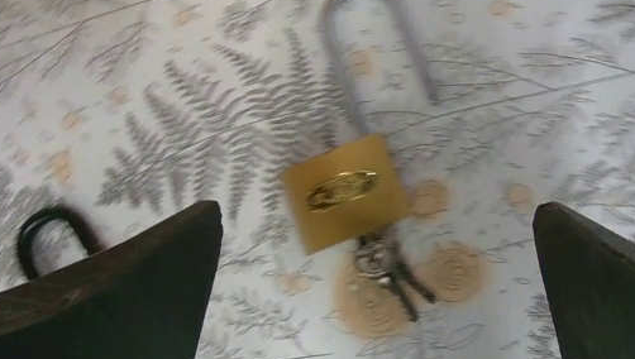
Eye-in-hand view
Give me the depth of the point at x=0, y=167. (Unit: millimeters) around 340 mm
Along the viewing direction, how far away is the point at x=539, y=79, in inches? around 10.4 in
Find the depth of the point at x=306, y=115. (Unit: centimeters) around 29.5 cm
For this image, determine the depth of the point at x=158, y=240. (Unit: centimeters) around 11.7 cm
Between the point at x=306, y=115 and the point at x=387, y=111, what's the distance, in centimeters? around 4.4 cm
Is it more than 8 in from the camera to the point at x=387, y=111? yes
